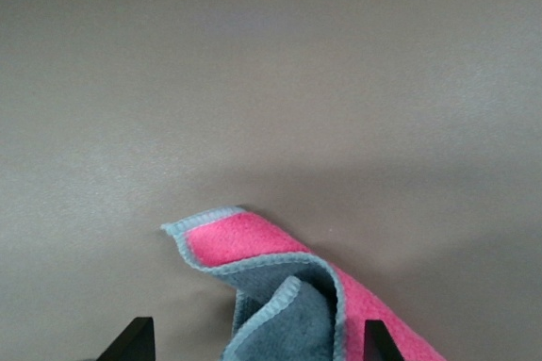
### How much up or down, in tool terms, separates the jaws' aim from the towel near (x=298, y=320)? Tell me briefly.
About 0.7 cm up.

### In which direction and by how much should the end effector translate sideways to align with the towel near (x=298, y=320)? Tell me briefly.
Around 1.6 cm to the right.

